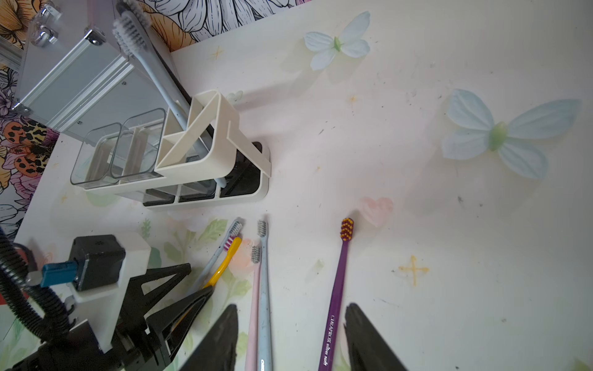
[INFO] hand move to the light-blue toothbrush at pixel (264, 331) (cm; positive means right and down and forward): (-3.2, 14.8, 8.3)
[INFO] the purple toothbrush at pixel (340, 275) horizontal side vs hand: right
[INFO] jaw tips to the purple toothbrush at pixel (340, 275) forward along the tool axis (cm): 10.4
